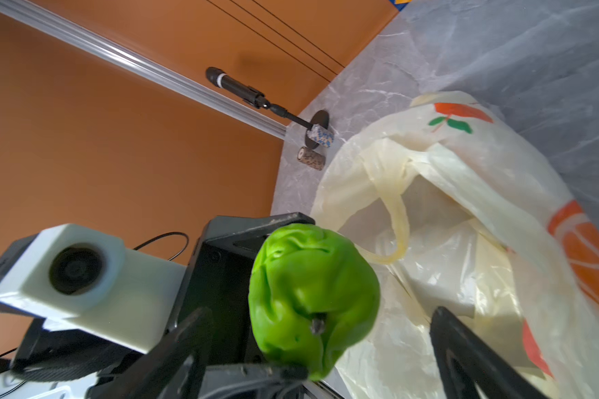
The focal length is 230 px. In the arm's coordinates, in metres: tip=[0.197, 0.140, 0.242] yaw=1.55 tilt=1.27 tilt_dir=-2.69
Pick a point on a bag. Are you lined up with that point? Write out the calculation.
Bag: at (462, 239)
Spot straight below the gripper: (348, 319)
Error right in the picture ≈ -0.032 m, ignoring height (the point only appears right of the landing spot because of the viewpoint)
Error up in the picture ≈ 0.084 m
Picture right, in the arm's axes = (cos(yaw), sin(yaw)) = (cos(1.55), sin(1.55)) = (0.021, 1.000)
Picture up, in the arm's axes = (-sin(yaw), cos(yaw)) = (-1.000, 0.021)
Move = error right × picture right + error up × picture up = -0.032 × (0.021, 1.000) + 0.084 × (-1.000, 0.021) = (-0.085, -0.030) m
Goal = tip + move = (0.197, 0.140) + (-0.085, -0.030) = (0.112, 0.110) m
Length of the move = √((-0.085)² + (-0.030)²) = 0.090 m
Lined up (within 0.02 m)? 0.090 ≥ 0.02, so no
